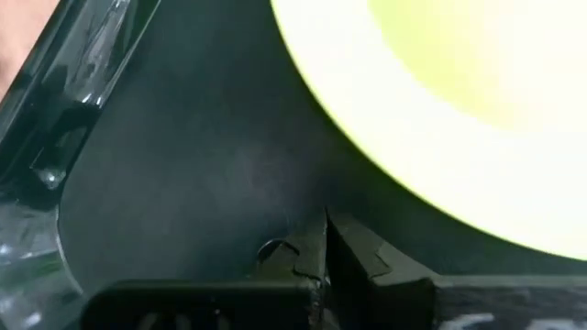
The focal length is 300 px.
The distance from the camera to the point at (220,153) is 12.8 centimeters.
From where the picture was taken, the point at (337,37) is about 11.3 centimeters away.
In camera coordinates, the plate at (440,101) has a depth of 11.7 centimeters.
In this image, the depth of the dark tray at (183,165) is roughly 12.9 centimeters.
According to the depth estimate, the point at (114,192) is 13.0 centimeters from the camera.
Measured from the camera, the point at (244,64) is 13.1 centimeters away.
